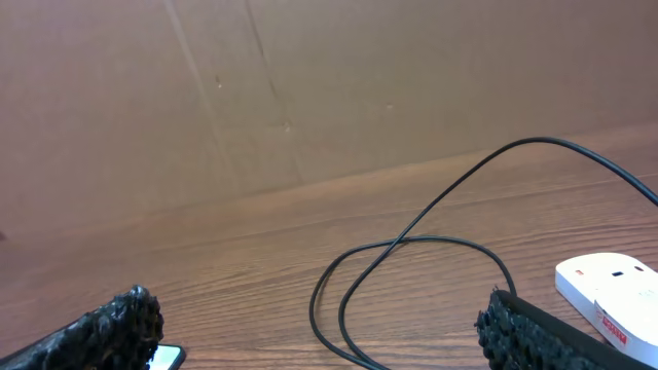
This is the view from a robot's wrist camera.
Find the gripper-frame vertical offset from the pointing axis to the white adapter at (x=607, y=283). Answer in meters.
You'd move 0.108 meters down.
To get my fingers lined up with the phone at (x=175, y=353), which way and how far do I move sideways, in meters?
Close to 0.154 meters to the left.
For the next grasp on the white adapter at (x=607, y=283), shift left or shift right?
The answer is right.
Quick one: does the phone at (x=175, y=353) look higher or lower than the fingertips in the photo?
The phone at (x=175, y=353) is lower in the photo.
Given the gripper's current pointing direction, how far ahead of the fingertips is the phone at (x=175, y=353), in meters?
0.161 meters more.
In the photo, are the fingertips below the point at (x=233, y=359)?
No.
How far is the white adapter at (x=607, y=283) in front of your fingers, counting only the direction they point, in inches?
Approximately 5.3 inches.
